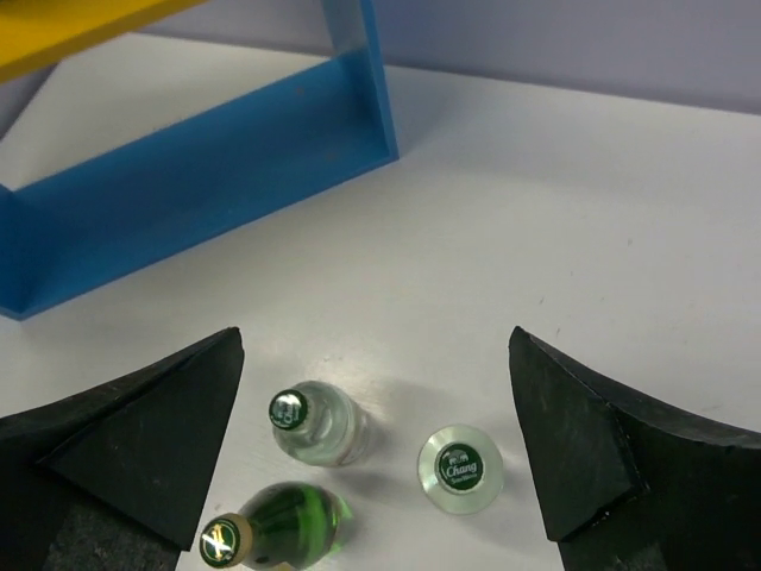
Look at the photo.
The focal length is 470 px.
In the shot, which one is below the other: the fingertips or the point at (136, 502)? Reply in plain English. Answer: In the shot, the point at (136, 502) is below the fingertips.
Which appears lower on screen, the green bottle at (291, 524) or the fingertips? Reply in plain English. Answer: In the picture, the green bottle at (291, 524) appears lower than the fingertips.
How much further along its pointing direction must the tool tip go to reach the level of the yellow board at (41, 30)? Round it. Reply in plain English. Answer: The forward distance from the fingertips along the tool axis to the yellow board at (41, 30) is 27 cm.
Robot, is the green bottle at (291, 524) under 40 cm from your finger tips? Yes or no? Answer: Yes
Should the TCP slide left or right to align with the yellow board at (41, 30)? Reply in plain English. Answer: With the gripper as reference, the yellow board at (41, 30) sits to the left.
